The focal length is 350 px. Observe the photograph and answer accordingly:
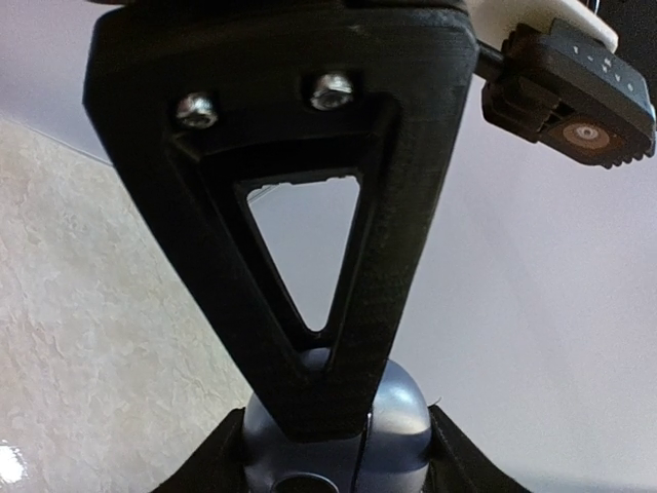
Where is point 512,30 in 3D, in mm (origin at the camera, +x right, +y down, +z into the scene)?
(49, -58, 73)

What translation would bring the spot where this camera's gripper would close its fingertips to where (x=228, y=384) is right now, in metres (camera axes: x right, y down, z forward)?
(-0.168, 0.176, 0.435)

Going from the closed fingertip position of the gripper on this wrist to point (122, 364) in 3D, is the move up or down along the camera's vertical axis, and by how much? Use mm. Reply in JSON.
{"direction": "down", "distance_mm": 97}

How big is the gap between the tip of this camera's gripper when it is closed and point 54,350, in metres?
0.37

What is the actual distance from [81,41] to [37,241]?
0.27 meters

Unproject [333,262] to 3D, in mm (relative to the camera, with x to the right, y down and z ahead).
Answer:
(6, 35, 714)

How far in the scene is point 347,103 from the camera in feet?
0.16

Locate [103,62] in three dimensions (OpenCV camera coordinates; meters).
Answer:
(-0.034, -0.027, 0.040)

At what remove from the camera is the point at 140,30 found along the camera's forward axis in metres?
0.04

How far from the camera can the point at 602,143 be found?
8.0 cm

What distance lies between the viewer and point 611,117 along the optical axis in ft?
0.22

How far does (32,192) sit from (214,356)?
0.38 meters

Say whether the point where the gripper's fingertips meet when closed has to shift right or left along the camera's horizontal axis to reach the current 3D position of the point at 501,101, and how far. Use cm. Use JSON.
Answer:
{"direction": "right", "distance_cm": 4.6}

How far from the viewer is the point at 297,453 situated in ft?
0.22

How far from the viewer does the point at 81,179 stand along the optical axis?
0.44m

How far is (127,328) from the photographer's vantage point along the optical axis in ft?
1.33

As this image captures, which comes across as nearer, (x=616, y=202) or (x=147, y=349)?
(x=147, y=349)

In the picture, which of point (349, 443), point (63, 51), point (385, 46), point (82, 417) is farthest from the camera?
point (63, 51)

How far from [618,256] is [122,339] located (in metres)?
0.81

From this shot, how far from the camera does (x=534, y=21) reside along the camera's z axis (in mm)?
68

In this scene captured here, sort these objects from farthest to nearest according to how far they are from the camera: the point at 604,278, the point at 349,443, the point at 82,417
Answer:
1. the point at 604,278
2. the point at 82,417
3. the point at 349,443

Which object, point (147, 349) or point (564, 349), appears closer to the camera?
point (147, 349)

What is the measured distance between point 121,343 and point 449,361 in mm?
526

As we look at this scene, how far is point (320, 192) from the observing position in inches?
30.10

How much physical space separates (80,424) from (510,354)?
2.101ft

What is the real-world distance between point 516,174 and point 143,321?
68.7 cm

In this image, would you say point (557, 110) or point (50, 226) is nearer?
point (557, 110)
